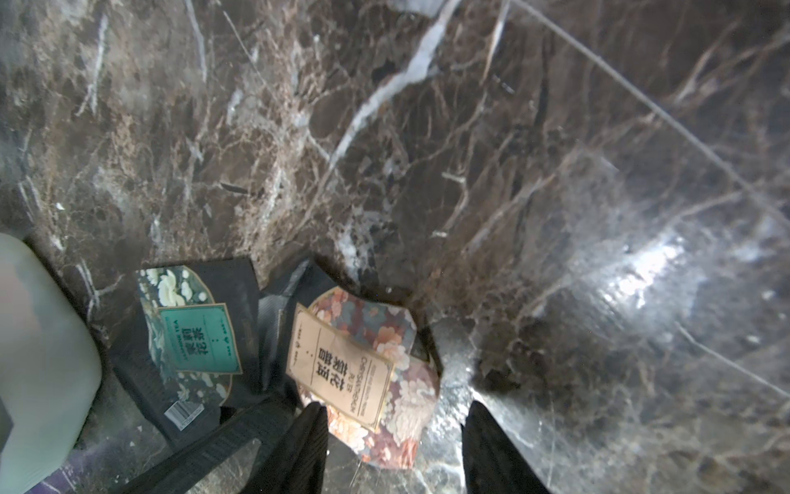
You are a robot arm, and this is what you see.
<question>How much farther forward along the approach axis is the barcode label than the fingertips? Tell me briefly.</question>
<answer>Roughly 5.4 centimeters ahead of the tips.</answer>
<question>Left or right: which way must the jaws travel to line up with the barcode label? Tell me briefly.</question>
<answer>Left!</answer>
